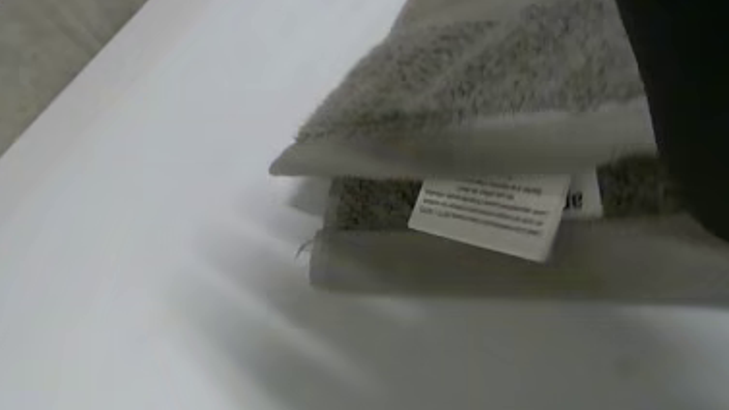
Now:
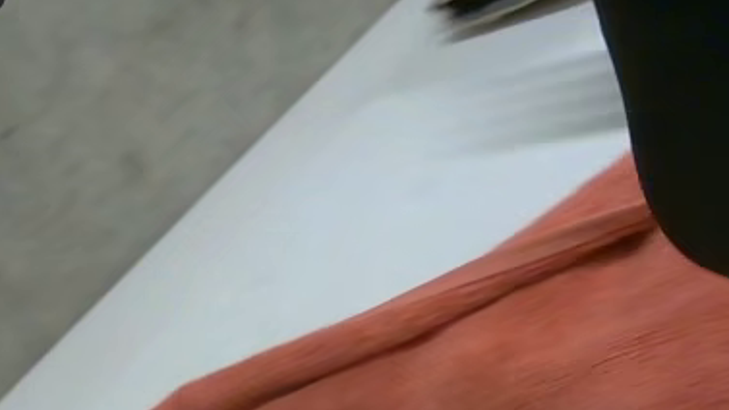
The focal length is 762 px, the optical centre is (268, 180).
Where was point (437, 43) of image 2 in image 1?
out of view
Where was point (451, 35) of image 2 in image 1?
out of view
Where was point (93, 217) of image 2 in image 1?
out of view
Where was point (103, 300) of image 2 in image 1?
out of view
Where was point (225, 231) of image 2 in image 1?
out of view
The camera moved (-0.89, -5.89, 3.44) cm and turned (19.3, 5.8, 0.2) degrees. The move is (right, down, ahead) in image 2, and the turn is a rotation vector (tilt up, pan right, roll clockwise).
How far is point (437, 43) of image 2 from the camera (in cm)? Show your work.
Same point in image 1: out of view, so can't triangulate
Depth by eye ≈ 67.5 cm
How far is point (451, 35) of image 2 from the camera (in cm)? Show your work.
Same point in image 1: out of view, so can't triangulate
Depth by eye ≈ 66.3 cm
